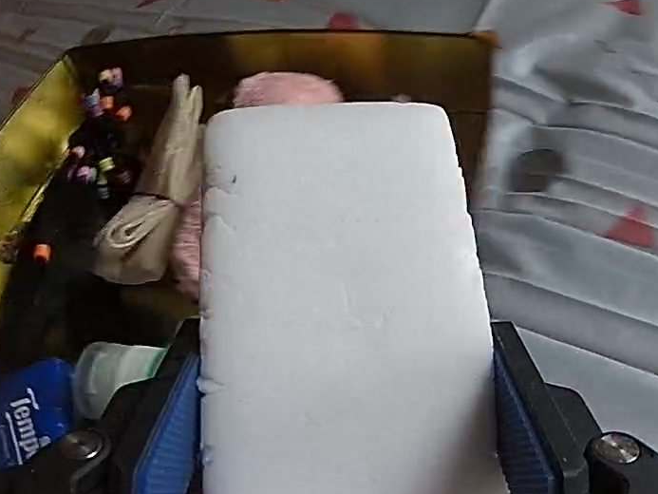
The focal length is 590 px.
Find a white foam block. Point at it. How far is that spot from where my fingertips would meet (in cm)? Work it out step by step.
Where the fingertips would meet: pixel (351, 340), depth: about 12.9 cm
White foam block: pixel (347, 340), depth: about 10.5 cm
Ahead = object depth - fingertip depth = 10.5 - 12.9 = -2.4 cm
Right of the fingertips: about -0.1 cm
Down from the fingertips: about -0.7 cm
Straight-line distance = sqrt(ahead^2 + right^2 + down^2) = sqrt((-2.4)^2 + (-0.1)^2 + (-0.7)^2) = 2.5 cm
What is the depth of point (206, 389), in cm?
9.9
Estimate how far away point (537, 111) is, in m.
0.299
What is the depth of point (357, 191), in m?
0.120
